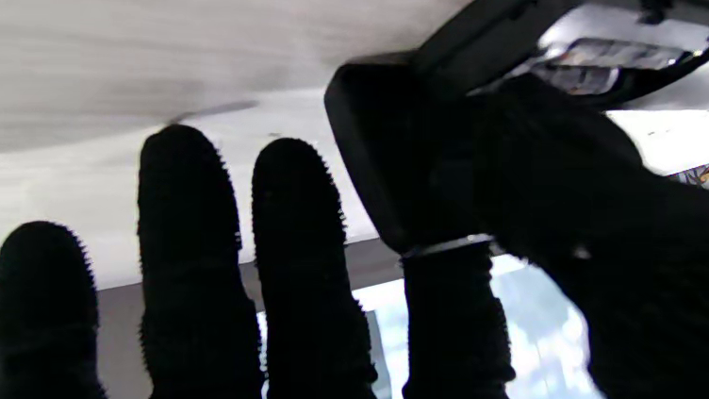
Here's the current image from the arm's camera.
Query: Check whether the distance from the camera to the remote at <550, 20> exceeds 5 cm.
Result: Yes.
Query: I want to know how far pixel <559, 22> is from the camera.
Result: 8 cm.
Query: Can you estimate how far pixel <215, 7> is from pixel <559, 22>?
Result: 5 cm.
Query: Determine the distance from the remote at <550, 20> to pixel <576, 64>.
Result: 2 cm.
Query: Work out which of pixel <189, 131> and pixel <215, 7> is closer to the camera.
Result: Pixel <215, 7>.
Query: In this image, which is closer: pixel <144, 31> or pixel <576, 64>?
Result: Pixel <144, 31>.
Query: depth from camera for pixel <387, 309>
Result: 61 cm.
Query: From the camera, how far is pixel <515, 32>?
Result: 8 cm.
